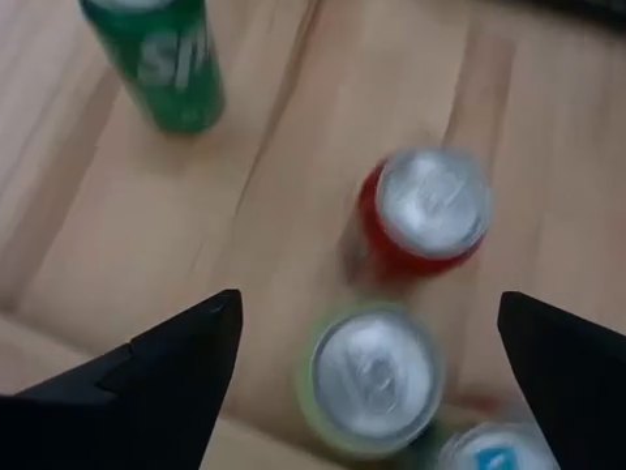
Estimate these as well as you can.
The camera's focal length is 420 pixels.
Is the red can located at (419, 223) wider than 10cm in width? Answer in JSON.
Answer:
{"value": false}
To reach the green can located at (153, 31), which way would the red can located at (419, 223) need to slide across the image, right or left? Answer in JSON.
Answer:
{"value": "left"}
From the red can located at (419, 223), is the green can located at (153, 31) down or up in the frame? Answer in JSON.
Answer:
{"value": "up"}
